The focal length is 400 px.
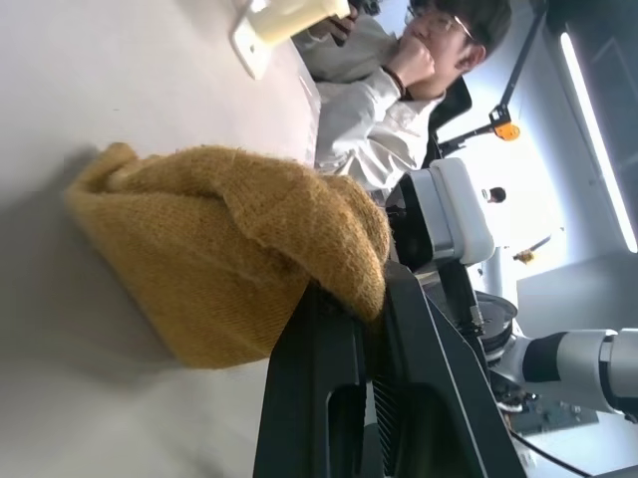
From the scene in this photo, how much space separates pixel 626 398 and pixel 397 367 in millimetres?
306

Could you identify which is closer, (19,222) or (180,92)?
(19,222)

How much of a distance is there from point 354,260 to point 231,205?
2.6cm

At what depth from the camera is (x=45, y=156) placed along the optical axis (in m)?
0.134

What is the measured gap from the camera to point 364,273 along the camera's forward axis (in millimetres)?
67

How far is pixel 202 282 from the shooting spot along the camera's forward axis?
105 mm

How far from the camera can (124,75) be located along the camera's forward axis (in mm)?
191

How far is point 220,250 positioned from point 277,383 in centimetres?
3.3

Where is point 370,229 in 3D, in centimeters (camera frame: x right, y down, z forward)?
(0.9, -0.2, 7.1)

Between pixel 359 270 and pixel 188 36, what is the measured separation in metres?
0.275

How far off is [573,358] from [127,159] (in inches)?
12.87

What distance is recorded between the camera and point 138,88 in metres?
0.197

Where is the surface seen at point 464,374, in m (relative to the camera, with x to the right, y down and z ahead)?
(0.023, 0.021, 0.062)

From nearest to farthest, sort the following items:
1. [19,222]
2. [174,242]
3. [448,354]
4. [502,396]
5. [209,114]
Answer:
[448,354]
[174,242]
[19,222]
[209,114]
[502,396]

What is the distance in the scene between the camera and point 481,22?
0.867 m

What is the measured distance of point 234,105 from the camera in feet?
1.012

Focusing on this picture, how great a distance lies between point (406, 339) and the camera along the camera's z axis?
0.207 feet

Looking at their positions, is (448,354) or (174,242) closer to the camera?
(448,354)

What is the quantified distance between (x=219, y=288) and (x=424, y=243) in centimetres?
8.6

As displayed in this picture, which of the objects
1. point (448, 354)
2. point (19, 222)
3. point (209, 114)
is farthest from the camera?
point (209, 114)

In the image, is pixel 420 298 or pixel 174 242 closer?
pixel 420 298

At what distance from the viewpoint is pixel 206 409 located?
16.4 centimetres

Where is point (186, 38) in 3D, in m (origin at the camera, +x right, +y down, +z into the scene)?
(-0.090, -0.140, 0.271)
